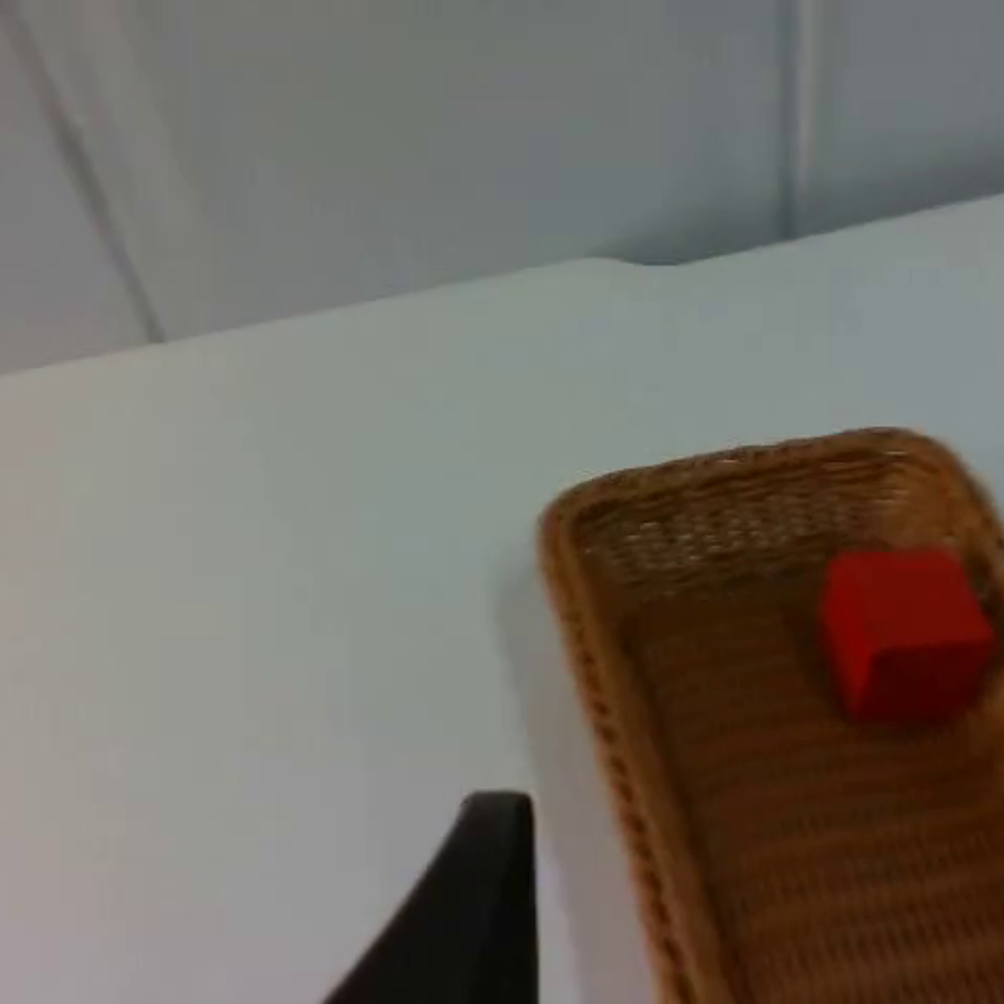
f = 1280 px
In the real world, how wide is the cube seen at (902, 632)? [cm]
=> Looks like 6.9 cm.
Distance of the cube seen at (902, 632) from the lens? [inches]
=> Maybe 19.6 in.
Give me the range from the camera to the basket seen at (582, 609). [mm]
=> Estimated at 518 mm.
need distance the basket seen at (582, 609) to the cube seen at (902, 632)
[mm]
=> About 125 mm apart.
